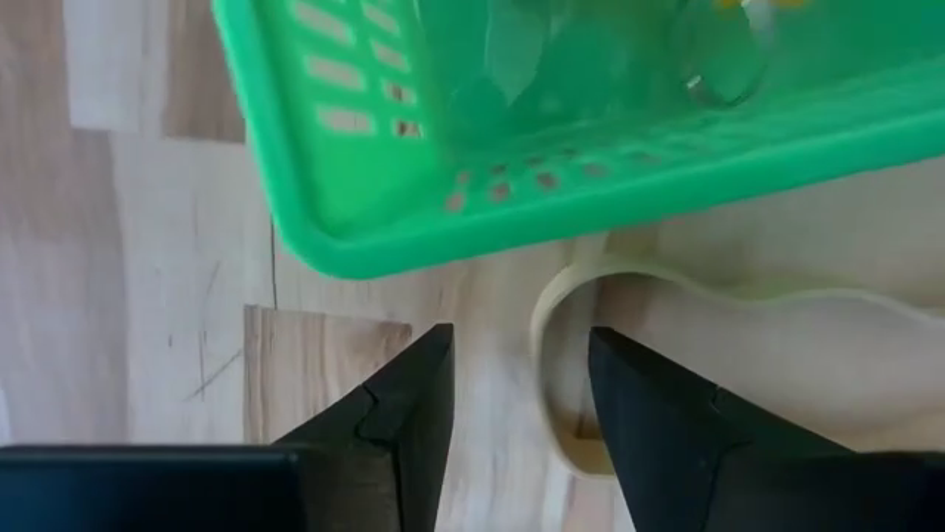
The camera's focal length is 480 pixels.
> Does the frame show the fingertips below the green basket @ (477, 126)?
yes
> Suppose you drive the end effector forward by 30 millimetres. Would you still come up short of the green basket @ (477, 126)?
no
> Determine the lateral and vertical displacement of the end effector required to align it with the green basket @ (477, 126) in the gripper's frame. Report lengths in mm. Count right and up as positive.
(-10, 49)
